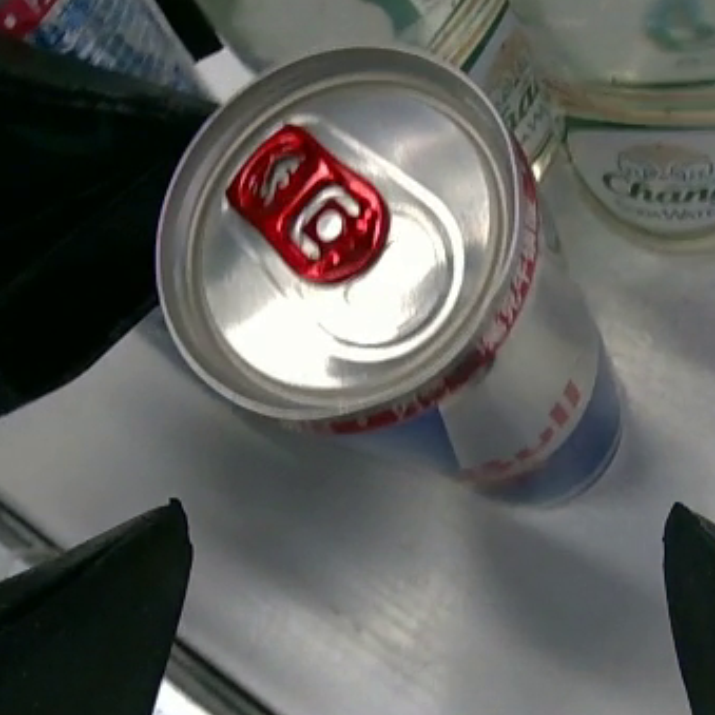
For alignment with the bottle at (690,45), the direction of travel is right.
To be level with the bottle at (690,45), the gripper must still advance 47 mm.
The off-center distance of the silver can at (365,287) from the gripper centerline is 6 mm to the left.
